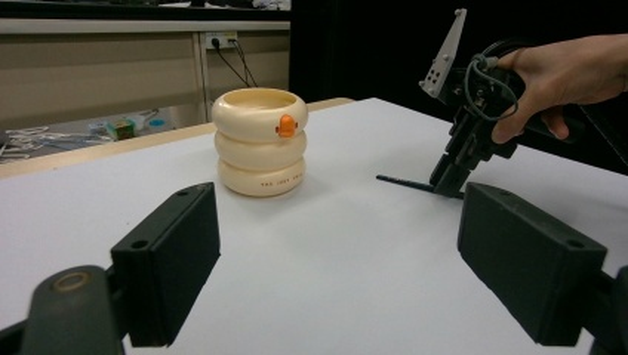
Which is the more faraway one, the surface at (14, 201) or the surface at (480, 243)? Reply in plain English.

It's the surface at (14, 201).

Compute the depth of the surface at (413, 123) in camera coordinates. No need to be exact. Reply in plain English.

612 millimetres.

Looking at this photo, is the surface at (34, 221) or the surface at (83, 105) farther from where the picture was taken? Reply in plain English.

The surface at (83, 105), it's more distant.

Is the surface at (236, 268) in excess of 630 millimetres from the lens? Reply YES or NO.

NO

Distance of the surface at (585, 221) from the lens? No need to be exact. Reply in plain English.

I'd say 357 millimetres.

